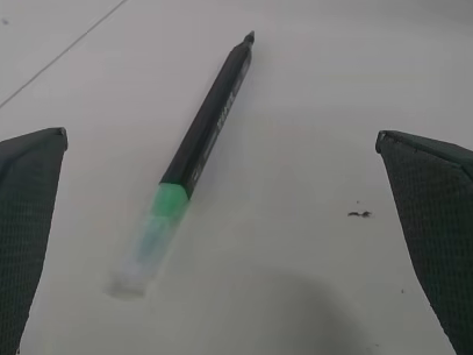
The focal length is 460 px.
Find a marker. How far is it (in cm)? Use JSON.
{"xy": [137, 270], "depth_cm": 13.8}
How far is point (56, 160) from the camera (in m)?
0.095
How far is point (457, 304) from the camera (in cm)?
7.4
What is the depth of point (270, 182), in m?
0.154
